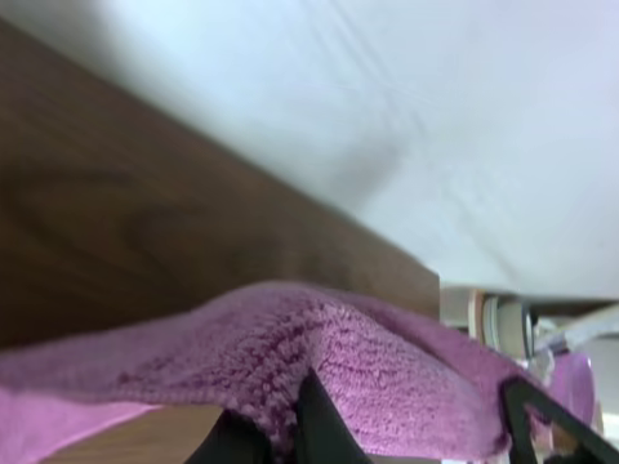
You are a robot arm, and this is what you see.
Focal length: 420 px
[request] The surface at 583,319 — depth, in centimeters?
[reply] 134.9 centimeters.
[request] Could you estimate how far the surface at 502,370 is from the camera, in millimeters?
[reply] 262 millimeters.
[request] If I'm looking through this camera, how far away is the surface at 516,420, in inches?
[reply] 9.9 inches.
